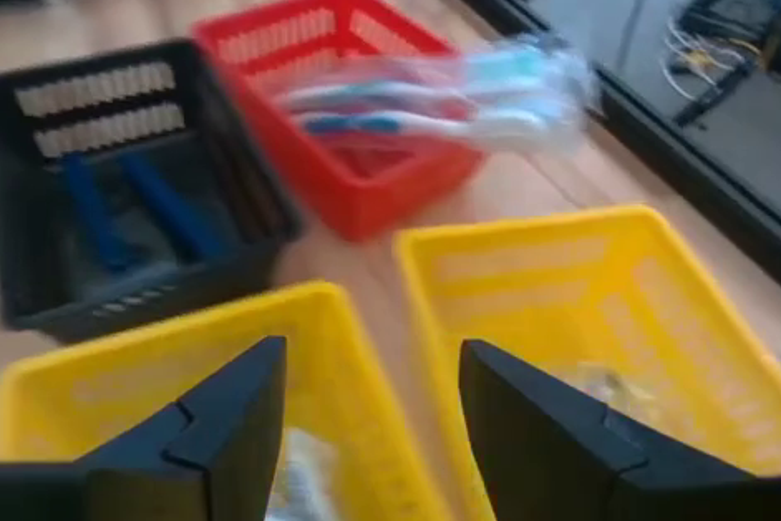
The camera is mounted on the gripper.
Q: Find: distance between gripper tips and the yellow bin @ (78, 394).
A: 0.118 m
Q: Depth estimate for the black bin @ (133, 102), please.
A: 0.292 m
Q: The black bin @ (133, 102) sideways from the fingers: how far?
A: 0.120 m to the left
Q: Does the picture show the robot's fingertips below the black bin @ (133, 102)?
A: yes
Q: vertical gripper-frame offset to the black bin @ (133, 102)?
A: 0.036 m up
